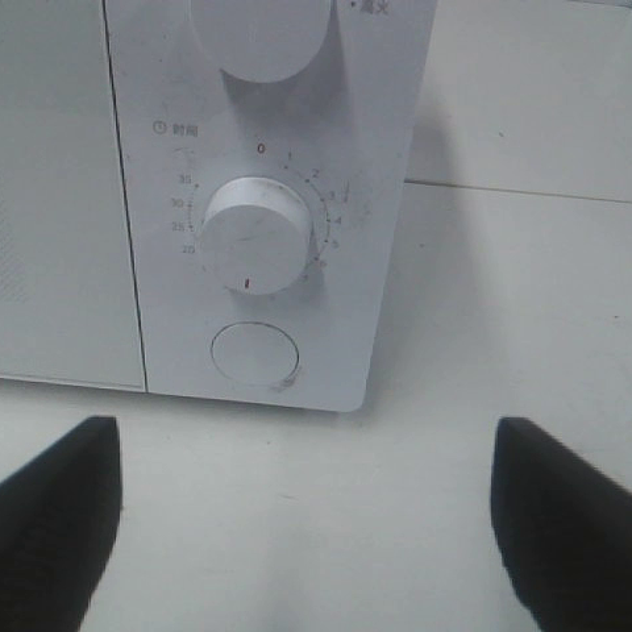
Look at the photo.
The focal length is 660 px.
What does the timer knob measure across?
3.6 centimetres
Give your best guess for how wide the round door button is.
3.5 centimetres
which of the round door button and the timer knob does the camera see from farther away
the round door button
